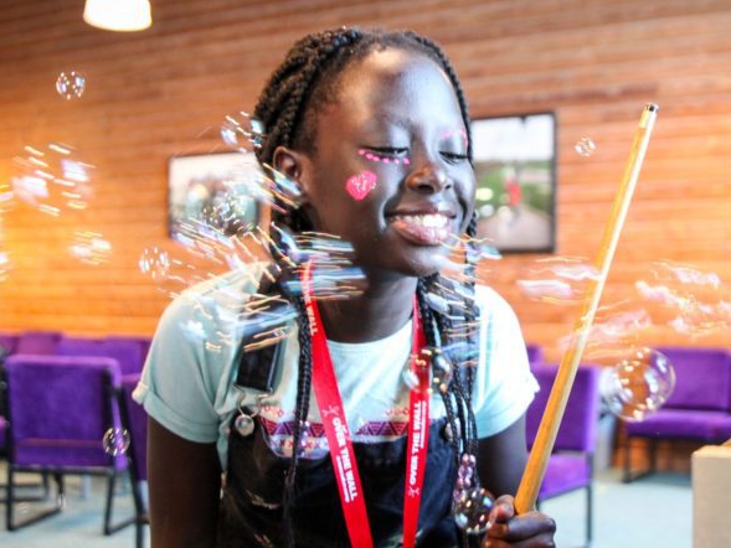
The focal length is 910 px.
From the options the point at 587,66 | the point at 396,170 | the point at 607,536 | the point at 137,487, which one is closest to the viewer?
the point at 396,170

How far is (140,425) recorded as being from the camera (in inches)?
123

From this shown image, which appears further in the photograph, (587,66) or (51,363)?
(587,66)

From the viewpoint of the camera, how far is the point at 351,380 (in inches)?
42.6

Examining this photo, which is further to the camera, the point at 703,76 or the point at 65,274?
the point at 65,274

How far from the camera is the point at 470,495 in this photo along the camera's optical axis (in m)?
0.99

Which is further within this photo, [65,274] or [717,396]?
[65,274]

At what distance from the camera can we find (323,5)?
6.68m

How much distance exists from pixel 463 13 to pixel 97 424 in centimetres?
393

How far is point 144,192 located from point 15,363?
3.32 metres

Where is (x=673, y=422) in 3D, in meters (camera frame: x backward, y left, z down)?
(-4.87, -1.64, 0.79)

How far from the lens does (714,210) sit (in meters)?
5.44

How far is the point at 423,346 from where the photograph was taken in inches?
43.1

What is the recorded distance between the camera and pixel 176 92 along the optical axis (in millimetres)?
7043

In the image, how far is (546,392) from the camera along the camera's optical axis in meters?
3.13

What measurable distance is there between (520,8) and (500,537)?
5692 millimetres

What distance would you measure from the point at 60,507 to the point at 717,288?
3896 mm

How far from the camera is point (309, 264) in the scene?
1.02 meters

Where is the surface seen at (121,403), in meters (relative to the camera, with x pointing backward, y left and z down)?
(-3.17, 0.86, 0.45)

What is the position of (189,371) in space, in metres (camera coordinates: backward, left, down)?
(-1.08, 0.21, 0.12)

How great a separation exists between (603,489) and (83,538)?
9.19 feet

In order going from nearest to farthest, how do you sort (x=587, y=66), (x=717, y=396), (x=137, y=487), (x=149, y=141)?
(x=137, y=487) < (x=717, y=396) < (x=587, y=66) < (x=149, y=141)

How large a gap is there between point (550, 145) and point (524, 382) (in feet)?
16.3
